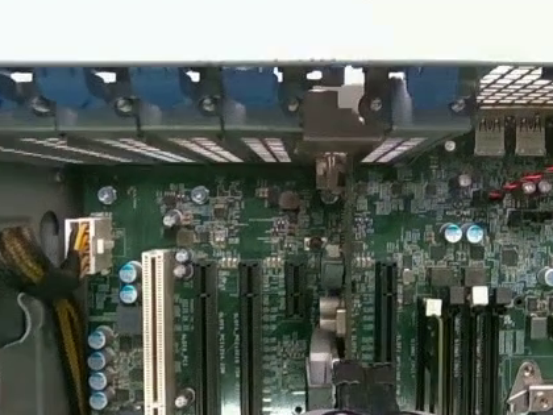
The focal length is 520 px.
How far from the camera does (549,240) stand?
22.8cm

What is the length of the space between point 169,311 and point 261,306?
0.041m

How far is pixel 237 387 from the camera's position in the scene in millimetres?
238

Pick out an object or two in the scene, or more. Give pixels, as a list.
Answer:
- gpu (327,308)

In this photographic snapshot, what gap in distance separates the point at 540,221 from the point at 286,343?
12.7cm

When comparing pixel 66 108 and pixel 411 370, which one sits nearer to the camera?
pixel 66 108

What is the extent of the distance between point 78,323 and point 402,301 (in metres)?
0.144

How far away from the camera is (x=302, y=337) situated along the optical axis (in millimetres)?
237

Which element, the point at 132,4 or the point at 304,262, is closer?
the point at 132,4

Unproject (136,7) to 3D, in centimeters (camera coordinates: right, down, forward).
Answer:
(-2.3, -3.3, 8.9)

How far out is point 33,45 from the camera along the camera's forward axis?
9.0 centimetres

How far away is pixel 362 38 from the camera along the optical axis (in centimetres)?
8.6

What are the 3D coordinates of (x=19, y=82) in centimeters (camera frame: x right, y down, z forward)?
(-6.0, -2.9, 12.8)

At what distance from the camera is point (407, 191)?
9.19 inches

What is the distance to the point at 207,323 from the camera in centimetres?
23.5

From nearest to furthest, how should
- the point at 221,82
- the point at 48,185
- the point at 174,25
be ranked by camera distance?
the point at 174,25 → the point at 221,82 → the point at 48,185

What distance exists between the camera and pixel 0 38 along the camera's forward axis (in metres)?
0.090

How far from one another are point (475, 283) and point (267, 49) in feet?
0.578
